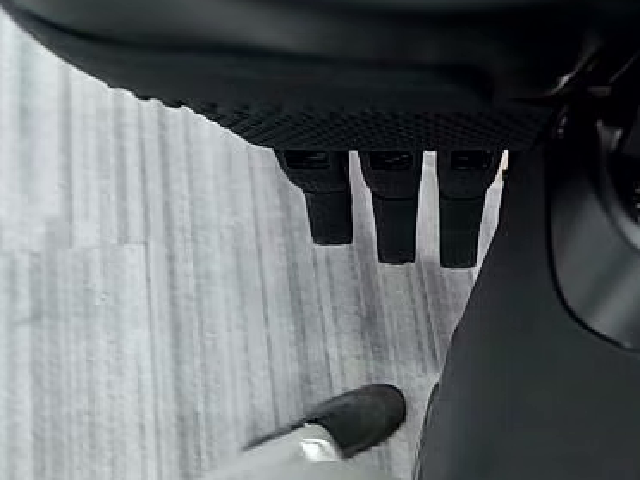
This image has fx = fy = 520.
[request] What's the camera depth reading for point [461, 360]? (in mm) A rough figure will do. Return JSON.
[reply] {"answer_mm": 87}
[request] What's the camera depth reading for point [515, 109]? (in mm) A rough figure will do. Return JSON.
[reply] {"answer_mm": 68}
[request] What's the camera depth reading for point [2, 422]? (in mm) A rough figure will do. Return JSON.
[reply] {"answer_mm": 631}
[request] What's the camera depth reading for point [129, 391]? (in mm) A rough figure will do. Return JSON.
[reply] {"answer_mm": 635}
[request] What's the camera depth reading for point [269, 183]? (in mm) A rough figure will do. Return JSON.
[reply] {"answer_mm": 699}
